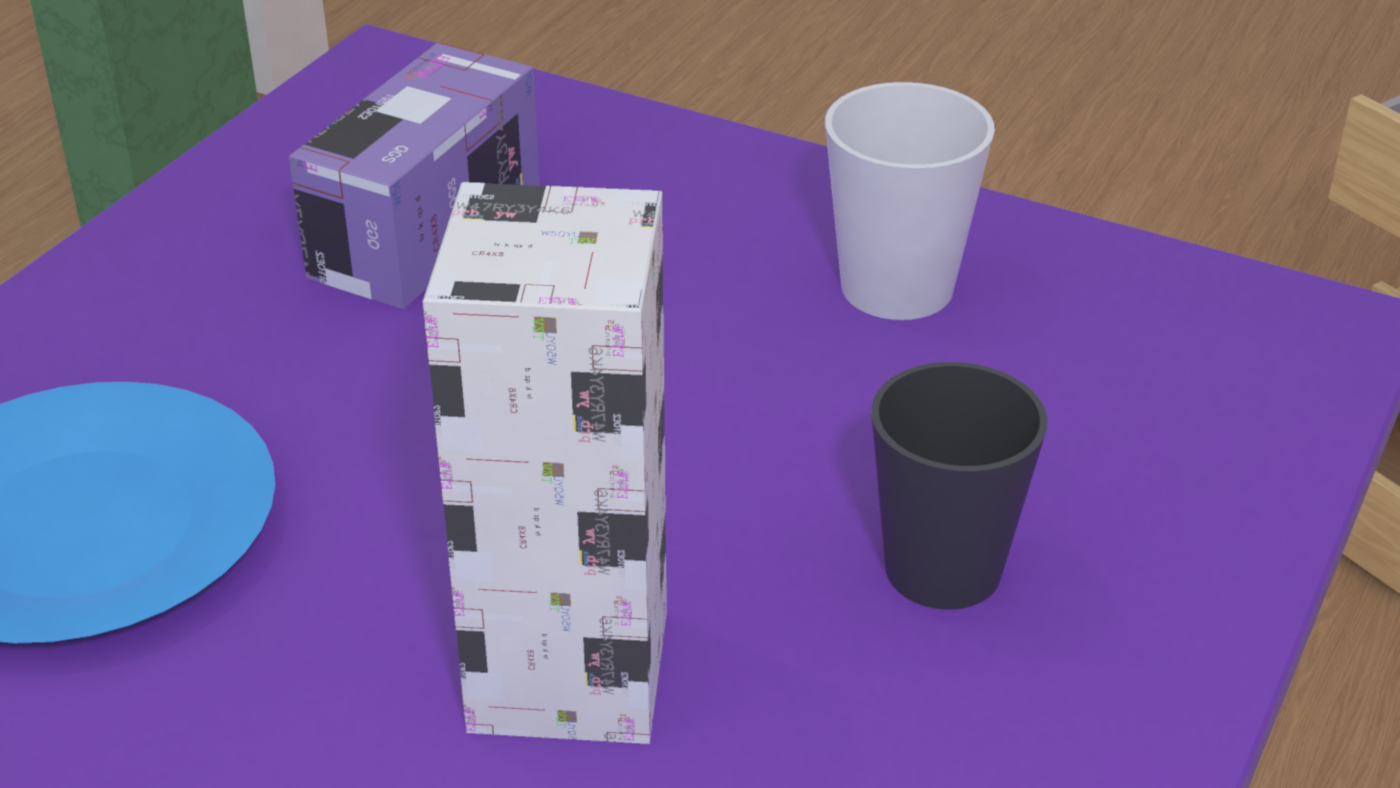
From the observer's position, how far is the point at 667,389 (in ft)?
3.12

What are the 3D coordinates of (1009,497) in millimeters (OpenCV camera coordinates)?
(122, 41, 792)

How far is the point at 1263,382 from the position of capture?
3.133 feet

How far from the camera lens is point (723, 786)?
0.76 m

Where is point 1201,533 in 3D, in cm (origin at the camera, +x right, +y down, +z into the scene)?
(21.7, 6.0, 87.0)

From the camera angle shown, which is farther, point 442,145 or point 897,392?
point 442,145

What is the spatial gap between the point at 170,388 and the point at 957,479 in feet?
1.23

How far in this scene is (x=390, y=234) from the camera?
0.97 metres

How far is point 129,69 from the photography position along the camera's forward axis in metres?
2.12

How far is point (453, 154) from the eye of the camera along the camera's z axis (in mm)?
999

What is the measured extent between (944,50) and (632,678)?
1971 millimetres

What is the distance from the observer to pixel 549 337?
0.66 m

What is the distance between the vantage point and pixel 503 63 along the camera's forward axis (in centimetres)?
104.9

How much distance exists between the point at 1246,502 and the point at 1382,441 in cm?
8.9

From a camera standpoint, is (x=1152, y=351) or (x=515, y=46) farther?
(x=515, y=46)

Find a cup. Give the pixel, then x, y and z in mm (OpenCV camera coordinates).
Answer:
(904, 204), at (96, -89, 943)

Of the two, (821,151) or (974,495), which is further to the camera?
(821,151)

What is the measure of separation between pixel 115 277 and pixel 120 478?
168 mm
